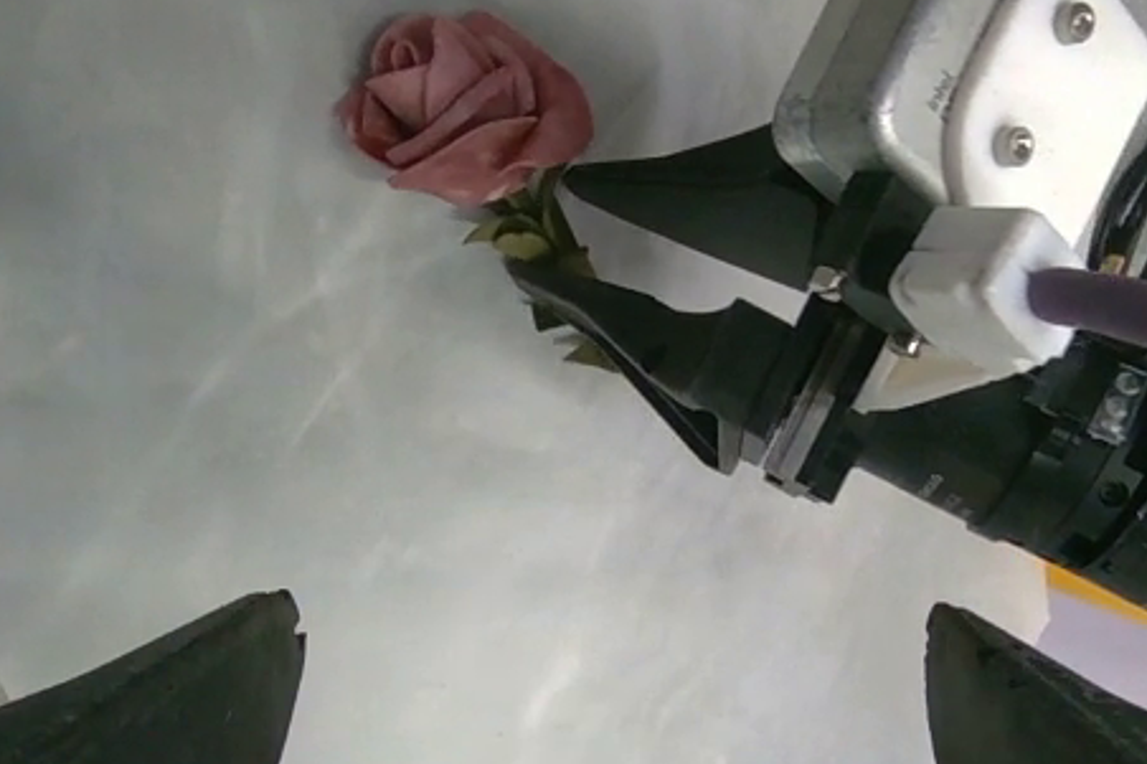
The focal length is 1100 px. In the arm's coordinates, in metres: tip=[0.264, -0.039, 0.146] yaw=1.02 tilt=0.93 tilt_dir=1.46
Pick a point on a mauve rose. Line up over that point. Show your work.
Mauve rose: at (463, 112)
Going straight down, the gripper lands at: (106, 350)
Error right in the picture: about 0.072 m
Error up in the picture: about 0.041 m
Picture right, in the arm's axes = (cos(yaw), sin(yaw)) = (cos(1.02), sin(1.02)) = (0.523, 0.852)
Picture up, in the arm's axes = (-sin(yaw), cos(yaw)) = (-0.852, 0.523)
Move = error right * picture right + error up * picture up = 0.072 * (0.523, 0.852) + 0.041 * (-0.852, 0.523) = (0.003, 0.083) m
New position = tip + move = (0.264, -0.039) + (0.003, 0.083) = (0.267, 0.044) m
Length of the move = sqrt(0.003^2 + 0.083^2) = 0.083 m
Already lined up (within 0.02 m)? 0.083 >= 0.02, so no
